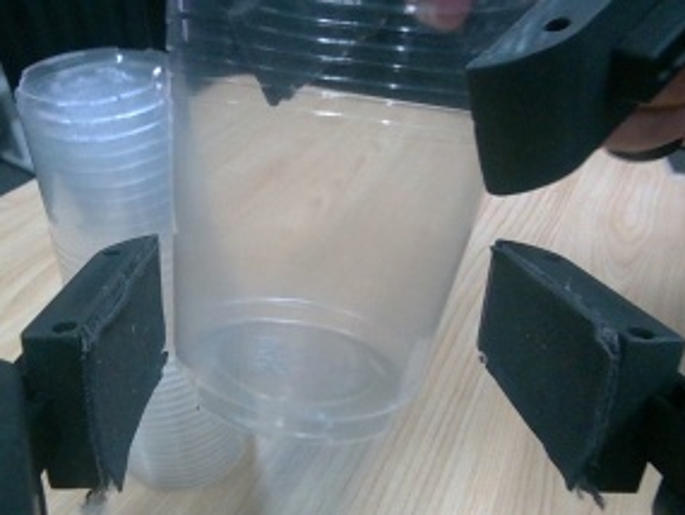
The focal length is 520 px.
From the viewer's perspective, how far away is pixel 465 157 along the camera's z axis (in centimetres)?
9.6

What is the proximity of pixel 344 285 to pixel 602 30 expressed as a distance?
0.058 metres

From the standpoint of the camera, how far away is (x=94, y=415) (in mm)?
67

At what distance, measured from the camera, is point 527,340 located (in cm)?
9.5

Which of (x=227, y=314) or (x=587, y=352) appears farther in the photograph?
(x=227, y=314)

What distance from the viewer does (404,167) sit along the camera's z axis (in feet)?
0.310

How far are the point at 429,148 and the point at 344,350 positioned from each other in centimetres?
4.5

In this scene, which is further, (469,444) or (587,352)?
(469,444)

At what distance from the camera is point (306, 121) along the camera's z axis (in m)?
0.090

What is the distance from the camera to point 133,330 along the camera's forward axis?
0.268ft

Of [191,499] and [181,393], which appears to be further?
[191,499]

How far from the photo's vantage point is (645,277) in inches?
14.74

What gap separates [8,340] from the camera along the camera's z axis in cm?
30.2

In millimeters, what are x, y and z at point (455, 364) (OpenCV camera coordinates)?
(63, 61, 306)

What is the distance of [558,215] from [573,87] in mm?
385

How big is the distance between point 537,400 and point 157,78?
0.425ft

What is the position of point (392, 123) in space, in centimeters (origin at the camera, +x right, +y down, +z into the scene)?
(0.8, -2.3, 9.1)

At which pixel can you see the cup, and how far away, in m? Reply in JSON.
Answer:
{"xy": [306, 244], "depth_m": 0.100}
